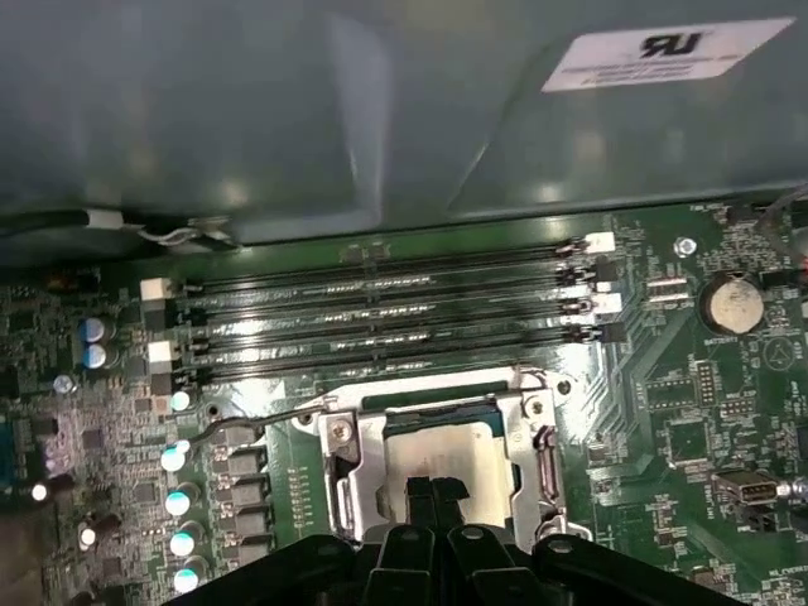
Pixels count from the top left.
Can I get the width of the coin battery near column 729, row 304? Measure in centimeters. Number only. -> 2.2
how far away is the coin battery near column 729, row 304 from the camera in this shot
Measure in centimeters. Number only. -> 18.0
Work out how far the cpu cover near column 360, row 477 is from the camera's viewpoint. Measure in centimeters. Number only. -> 17.2
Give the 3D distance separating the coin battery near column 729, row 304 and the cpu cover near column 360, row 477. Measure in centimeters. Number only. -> 14.6
